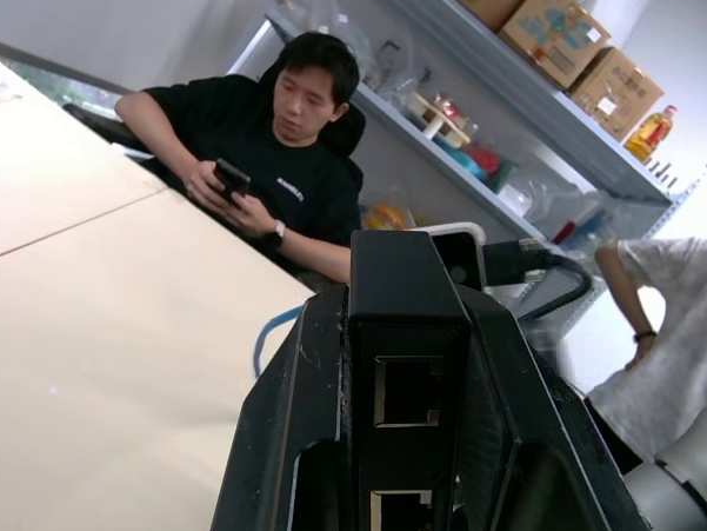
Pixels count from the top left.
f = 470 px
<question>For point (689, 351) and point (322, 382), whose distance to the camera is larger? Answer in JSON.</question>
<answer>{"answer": "point (689, 351)"}</answer>
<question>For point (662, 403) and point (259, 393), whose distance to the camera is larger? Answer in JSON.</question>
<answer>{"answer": "point (662, 403)"}</answer>
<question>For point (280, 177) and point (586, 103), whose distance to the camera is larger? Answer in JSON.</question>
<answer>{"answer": "point (586, 103)"}</answer>
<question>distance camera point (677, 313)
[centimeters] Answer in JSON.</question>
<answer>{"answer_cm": 113.7}</answer>
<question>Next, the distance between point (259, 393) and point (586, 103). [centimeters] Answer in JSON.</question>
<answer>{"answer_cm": 171.9}</answer>
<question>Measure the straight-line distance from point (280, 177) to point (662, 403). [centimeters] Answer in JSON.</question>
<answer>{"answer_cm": 103.6}</answer>
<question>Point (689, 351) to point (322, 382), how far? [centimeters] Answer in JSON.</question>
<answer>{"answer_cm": 129.8}</answer>
